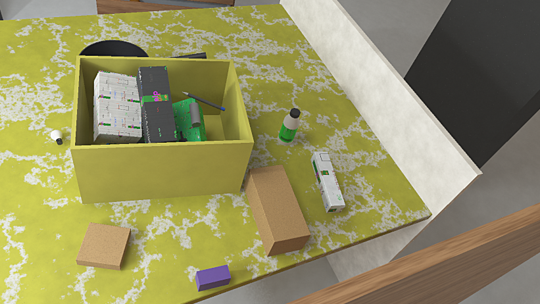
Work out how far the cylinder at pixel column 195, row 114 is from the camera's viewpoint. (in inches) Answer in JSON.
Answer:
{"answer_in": 42.7}
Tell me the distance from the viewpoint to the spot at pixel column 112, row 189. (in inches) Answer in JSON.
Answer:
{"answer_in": 40.5}
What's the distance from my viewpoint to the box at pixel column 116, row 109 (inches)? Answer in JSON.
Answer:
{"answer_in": 39.0}
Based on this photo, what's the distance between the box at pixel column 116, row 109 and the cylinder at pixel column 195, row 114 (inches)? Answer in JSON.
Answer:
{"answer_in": 7.5}
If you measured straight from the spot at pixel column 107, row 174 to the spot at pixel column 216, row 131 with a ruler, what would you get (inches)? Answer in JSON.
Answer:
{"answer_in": 15.6}
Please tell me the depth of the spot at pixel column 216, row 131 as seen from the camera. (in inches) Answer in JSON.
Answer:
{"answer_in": 50.8}
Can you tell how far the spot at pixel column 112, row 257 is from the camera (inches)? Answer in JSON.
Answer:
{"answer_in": 37.6}
